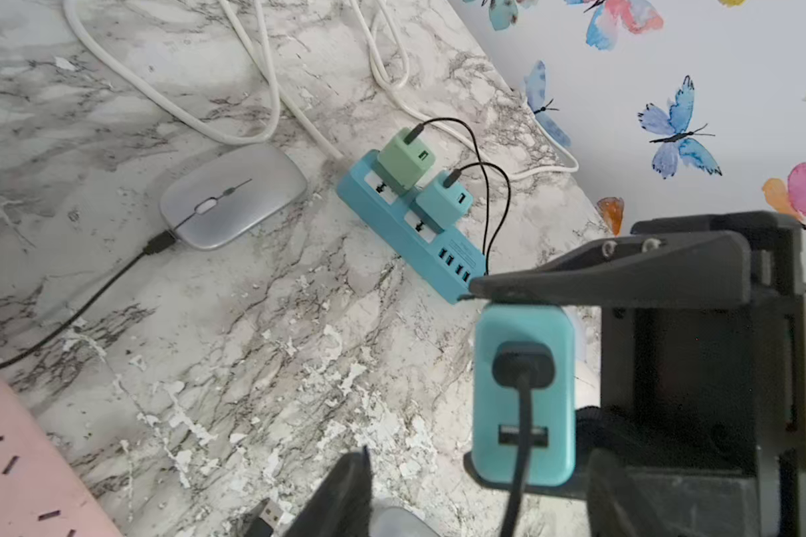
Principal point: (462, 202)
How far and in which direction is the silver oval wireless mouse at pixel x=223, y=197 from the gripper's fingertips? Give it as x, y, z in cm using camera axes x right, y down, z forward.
(-18.3, -6.2, 23.5)
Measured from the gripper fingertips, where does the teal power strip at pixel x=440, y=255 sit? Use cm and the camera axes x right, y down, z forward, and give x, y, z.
(-2.9, -1.4, 33.4)
